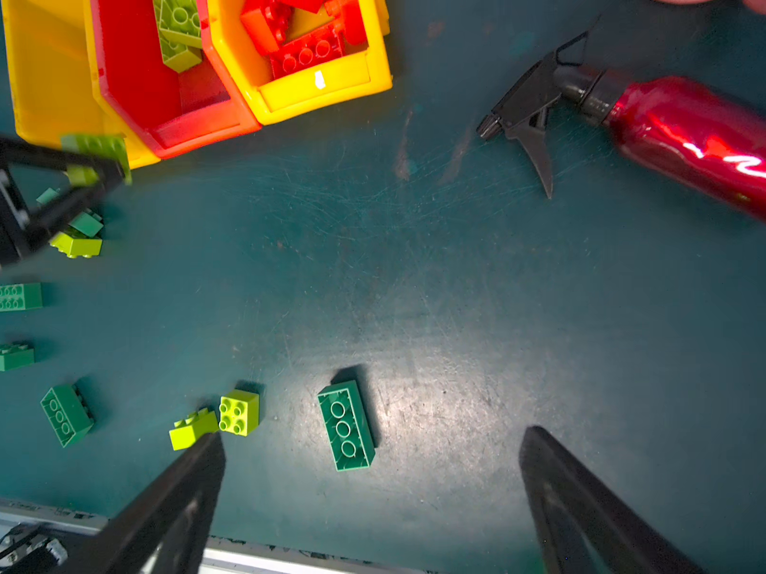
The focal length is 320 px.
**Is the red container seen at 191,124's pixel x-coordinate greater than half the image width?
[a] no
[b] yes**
a

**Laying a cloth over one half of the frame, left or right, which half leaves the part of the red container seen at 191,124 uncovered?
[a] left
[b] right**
b

